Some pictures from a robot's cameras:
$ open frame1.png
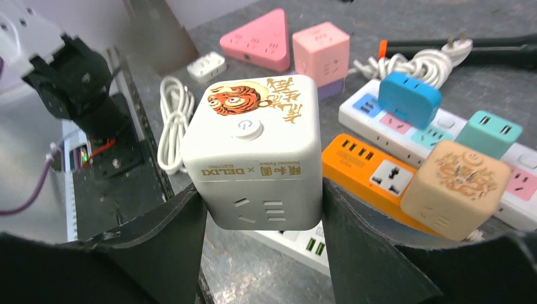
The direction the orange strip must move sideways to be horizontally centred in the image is left.
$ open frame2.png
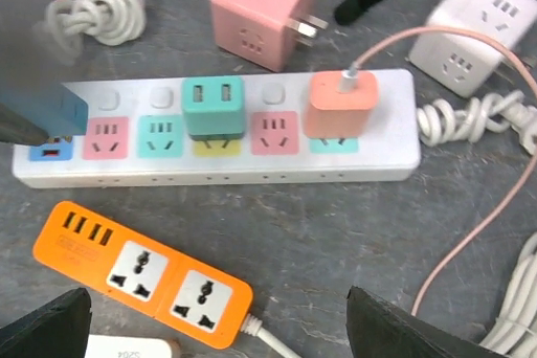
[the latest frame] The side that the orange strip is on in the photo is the left.
